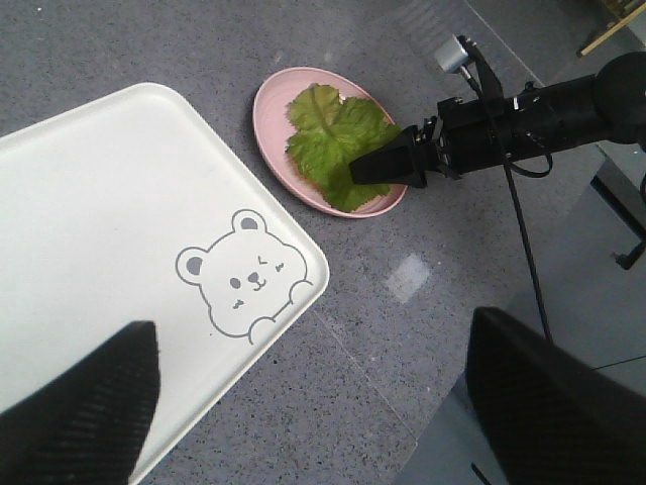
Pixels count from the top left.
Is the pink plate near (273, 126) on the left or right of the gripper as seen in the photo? left
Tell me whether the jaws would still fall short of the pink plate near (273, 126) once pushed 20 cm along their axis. Yes.
